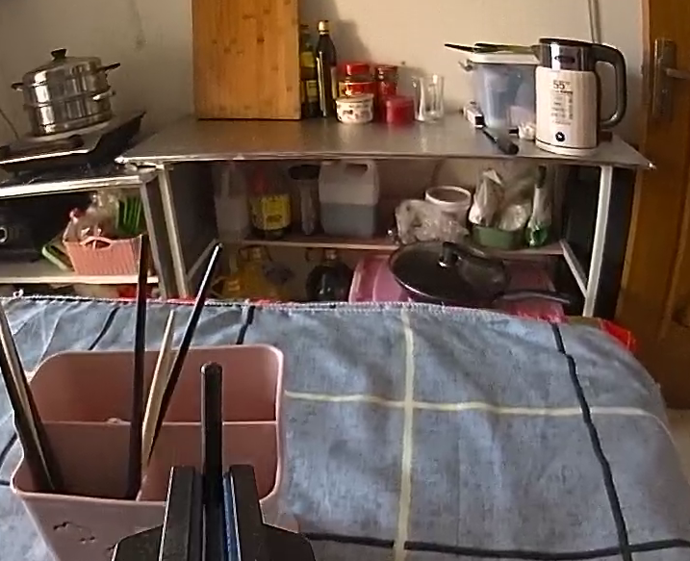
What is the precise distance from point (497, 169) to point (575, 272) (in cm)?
32.1

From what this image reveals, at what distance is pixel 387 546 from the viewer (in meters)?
0.364

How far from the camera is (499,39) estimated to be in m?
1.514

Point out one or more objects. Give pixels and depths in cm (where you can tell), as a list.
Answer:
- pink divided caddy (151, 448): 29.1 cm
- black chopstick (211, 420)

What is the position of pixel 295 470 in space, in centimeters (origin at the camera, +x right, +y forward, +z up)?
(-3.4, 43.0, -14.2)

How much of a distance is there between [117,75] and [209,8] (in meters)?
0.368

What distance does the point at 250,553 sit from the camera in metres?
0.087

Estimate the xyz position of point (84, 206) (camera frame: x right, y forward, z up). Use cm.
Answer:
(-68.7, 147.1, 21.0)

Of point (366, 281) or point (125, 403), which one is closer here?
point (125, 403)

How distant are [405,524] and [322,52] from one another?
139.5 centimetres

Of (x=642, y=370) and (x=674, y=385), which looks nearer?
(x=642, y=370)

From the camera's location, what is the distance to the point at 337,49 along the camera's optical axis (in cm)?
157.4

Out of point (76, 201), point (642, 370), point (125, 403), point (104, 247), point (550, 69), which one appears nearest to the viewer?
point (125, 403)

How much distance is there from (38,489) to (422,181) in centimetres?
151.5

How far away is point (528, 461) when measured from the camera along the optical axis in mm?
433

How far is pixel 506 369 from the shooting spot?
54.5 cm

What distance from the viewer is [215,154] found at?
128.1 centimetres

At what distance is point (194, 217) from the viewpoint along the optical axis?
4.985 feet
